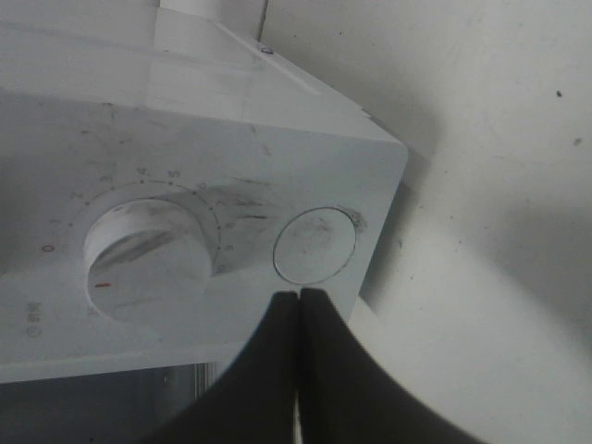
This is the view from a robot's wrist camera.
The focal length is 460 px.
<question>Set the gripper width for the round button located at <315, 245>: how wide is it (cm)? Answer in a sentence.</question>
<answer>The round button located at <315, 245> is roughly 3.5 cm across.</answer>
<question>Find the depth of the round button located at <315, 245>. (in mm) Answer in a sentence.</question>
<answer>From the lens, the round button located at <315, 245> is about 181 mm away.</answer>
